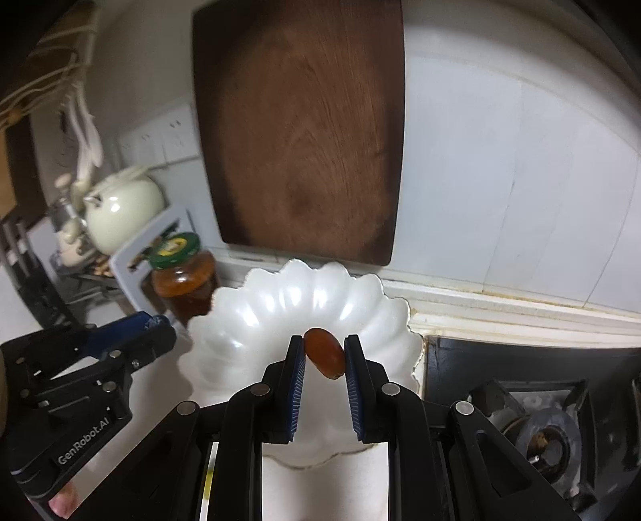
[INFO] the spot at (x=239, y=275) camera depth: 44.2 cm
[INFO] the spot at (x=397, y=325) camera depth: 29.7 cm
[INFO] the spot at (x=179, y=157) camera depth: 32.8 cm
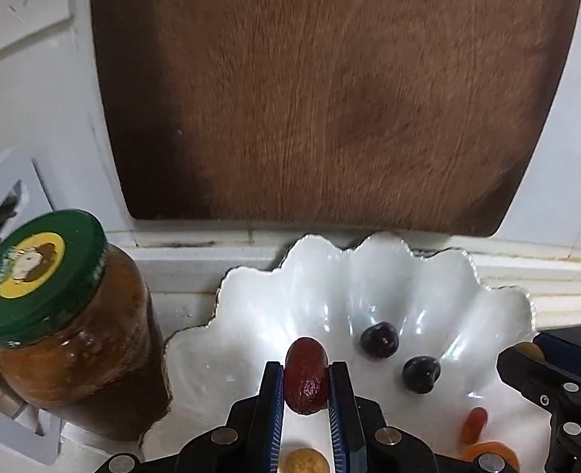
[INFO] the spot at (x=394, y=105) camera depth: 17.0 cm
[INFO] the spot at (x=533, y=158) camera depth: 21.5 cm
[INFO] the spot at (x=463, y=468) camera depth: 5.6 cm
